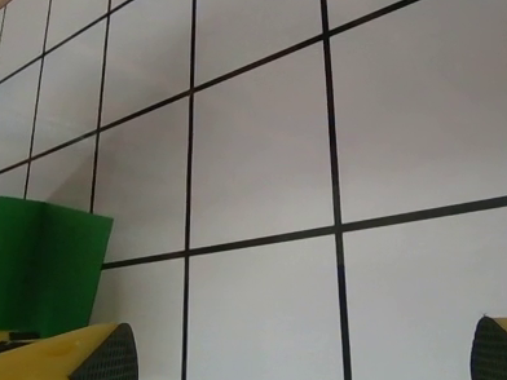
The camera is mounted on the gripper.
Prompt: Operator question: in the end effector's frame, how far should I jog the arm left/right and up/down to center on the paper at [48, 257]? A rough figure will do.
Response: 0.16 meters left, 0.13 meters down

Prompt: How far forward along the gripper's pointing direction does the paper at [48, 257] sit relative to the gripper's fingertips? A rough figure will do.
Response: ~0.20 meters

